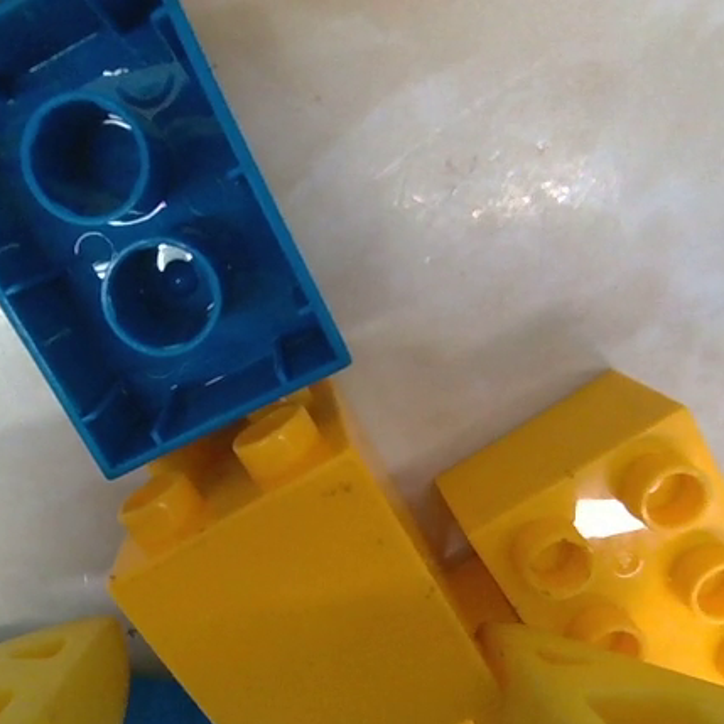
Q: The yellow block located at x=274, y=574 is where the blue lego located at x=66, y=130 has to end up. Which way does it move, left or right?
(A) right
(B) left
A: A
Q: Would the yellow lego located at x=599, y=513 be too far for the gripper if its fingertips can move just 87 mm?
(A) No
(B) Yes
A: A
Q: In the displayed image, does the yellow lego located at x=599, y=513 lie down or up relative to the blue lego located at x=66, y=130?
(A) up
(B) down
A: B
